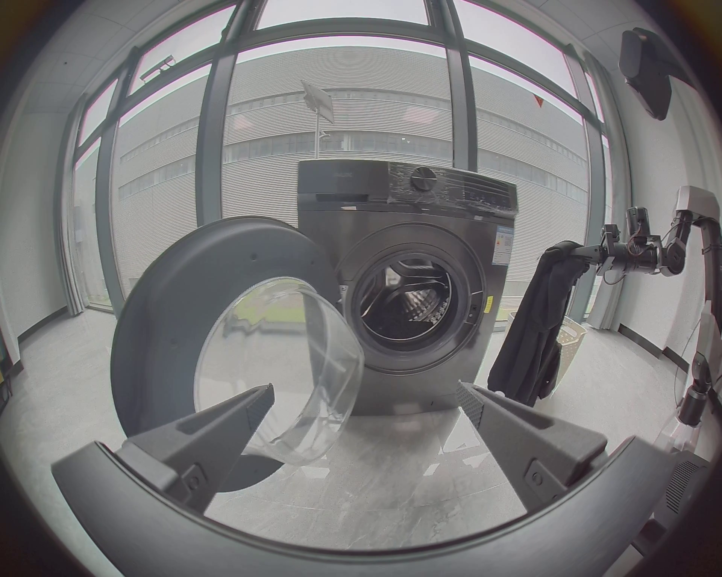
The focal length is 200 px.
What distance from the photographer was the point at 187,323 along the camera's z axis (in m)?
0.147

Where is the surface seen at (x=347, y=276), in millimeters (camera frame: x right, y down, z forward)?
(-33, -29, 495)

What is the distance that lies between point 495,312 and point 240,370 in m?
0.652

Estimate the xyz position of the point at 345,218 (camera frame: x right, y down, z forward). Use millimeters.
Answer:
(-36, -162, 441)

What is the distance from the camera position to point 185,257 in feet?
0.470

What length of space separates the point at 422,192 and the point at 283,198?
888 millimetres

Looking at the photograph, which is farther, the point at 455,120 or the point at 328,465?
the point at 455,120

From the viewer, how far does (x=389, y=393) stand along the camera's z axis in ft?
2.038

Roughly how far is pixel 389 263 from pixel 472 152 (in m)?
0.903

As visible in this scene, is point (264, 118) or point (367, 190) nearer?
point (367, 190)

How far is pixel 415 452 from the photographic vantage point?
526 millimetres

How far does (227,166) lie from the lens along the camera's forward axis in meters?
0.927

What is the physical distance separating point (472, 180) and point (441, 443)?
0.831m

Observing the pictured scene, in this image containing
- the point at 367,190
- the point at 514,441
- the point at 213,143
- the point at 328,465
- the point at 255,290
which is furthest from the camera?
the point at 213,143

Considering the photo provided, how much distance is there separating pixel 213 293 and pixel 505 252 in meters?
0.649

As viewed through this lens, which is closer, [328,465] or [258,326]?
[258,326]

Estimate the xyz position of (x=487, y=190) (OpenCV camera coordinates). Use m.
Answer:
(0.328, -0.252, 0.418)

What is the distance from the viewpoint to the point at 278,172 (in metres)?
0.966

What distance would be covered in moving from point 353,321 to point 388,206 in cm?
31.2

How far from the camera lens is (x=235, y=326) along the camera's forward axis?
0.201m

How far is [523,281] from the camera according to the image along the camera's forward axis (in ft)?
3.904

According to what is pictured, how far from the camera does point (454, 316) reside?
21.63 inches

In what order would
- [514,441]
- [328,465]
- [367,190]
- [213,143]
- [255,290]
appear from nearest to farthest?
1. [514,441]
2. [255,290]
3. [367,190]
4. [328,465]
5. [213,143]
